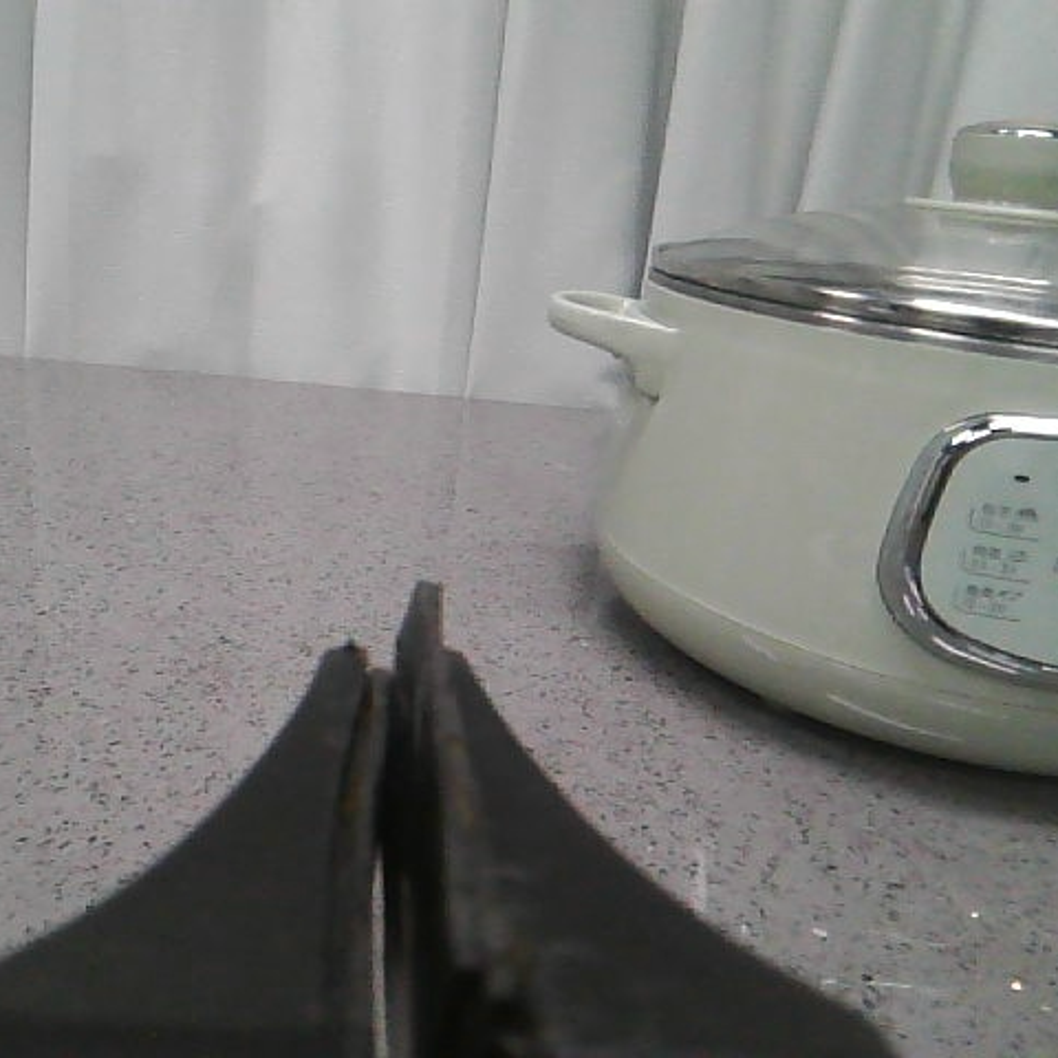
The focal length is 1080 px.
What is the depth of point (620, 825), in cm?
29.3
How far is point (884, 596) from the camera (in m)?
0.31
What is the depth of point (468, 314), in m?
0.77
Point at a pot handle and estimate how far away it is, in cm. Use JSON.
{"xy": [611, 320], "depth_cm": 36.7}
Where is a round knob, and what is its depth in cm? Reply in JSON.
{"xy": [1012, 164], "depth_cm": 36.3}
